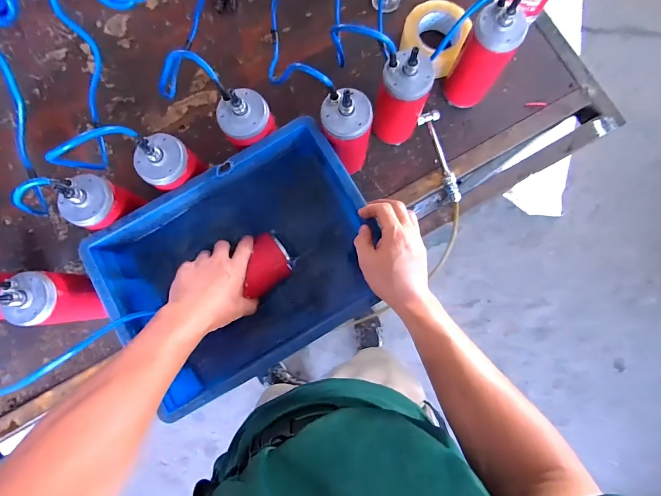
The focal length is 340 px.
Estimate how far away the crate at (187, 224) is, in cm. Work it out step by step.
Edge pixels: (109, 318), (352, 180)
Physical size: about 44.9 cm
Size in the image = sqrt((352 - 109)^2 + (318 - 180)^2) = 279 px
Depth = focal length * physical size / size in the image = 340 * 44.9 / 279 = 54.7 cm
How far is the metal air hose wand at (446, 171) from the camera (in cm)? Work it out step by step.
Edge pixels: (427, 112), (450, 202)
Physical size: about 17.5 cm
Size in the image = sqrt((450 - 427)^2 + (202 - 112)^2) = 93 px
Depth = focal length * physical size / size in the image = 340 * 17.5 / 93 = 64.0 cm
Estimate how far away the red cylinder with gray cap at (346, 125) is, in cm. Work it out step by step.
Edge pixels: (349, 87), (349, 174)
Physical size: about 14.2 cm
Size in the image = 174 - 87 = 87 px
Depth = focal length * physical size / size in the image = 340 * 14.2 / 87 = 55.5 cm
